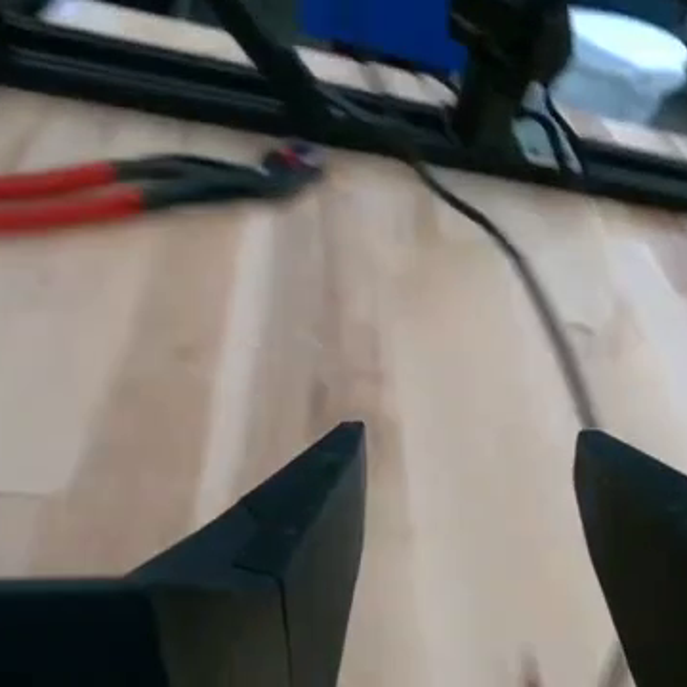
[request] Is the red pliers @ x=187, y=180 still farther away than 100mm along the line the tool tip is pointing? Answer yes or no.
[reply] Yes
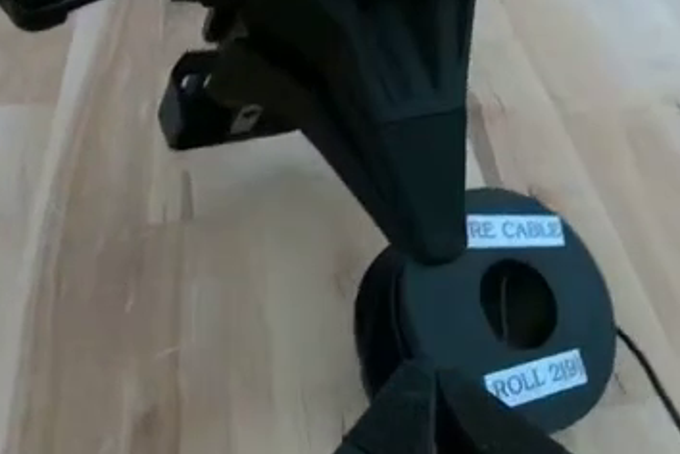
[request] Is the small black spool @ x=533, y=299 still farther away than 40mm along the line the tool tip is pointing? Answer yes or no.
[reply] Yes
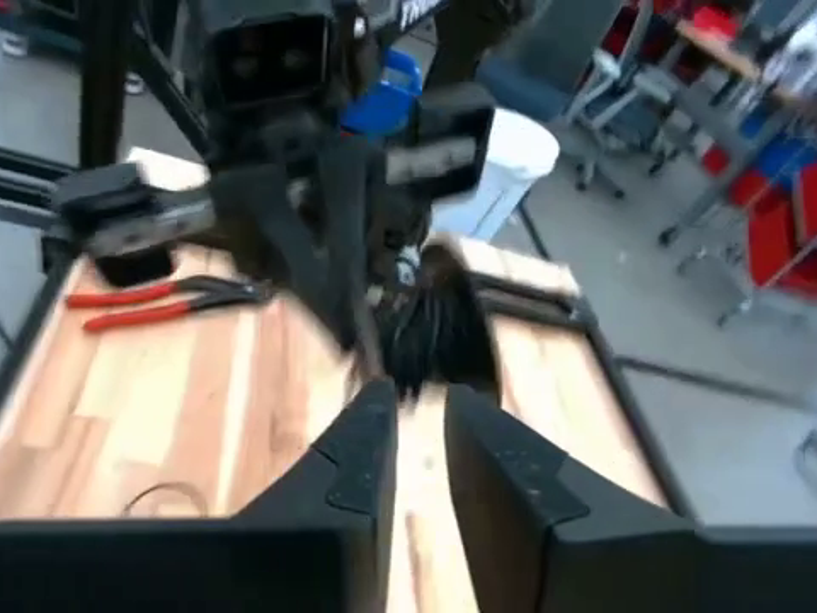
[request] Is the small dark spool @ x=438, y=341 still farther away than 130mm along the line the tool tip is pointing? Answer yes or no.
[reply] No
